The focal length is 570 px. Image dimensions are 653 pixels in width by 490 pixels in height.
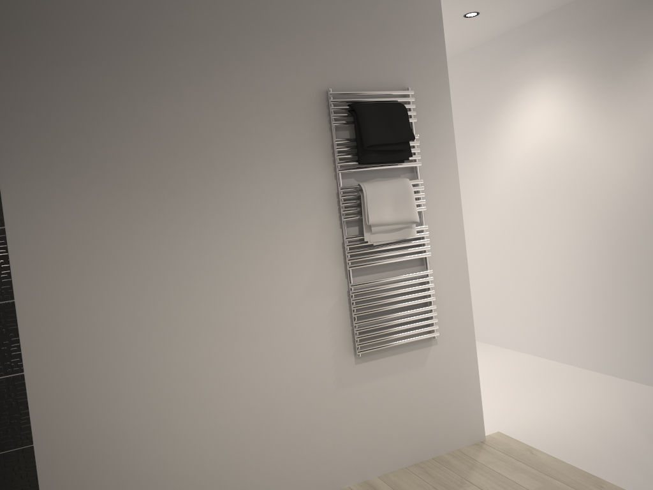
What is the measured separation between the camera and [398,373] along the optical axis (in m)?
2.84

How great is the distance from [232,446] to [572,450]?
1.69m

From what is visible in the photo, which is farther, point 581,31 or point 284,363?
point 581,31

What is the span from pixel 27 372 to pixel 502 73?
383 centimetres

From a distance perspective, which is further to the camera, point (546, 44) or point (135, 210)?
point (546, 44)

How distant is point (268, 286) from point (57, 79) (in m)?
1.21

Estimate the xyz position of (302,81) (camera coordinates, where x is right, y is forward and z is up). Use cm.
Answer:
(-11, 265, 68)

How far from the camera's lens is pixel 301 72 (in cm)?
265

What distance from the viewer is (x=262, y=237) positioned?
101 inches

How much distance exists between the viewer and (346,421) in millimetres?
2718

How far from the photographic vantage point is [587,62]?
372cm

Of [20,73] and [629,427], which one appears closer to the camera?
[20,73]

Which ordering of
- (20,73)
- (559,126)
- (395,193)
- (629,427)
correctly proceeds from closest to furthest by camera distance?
1. (20,73)
2. (395,193)
3. (629,427)
4. (559,126)

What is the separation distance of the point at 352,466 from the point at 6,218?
1882 mm

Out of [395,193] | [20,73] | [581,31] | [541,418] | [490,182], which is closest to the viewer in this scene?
[20,73]

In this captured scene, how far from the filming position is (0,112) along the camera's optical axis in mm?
2139

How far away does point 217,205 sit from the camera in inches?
97.4

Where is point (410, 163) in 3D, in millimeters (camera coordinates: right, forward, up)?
(424, 2838, 318)

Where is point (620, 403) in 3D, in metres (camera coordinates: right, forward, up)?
(1.75, 3.36, -1.05)

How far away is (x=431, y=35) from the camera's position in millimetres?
2950

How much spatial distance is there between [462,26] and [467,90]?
84cm

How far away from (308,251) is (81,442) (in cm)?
122

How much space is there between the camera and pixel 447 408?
296cm
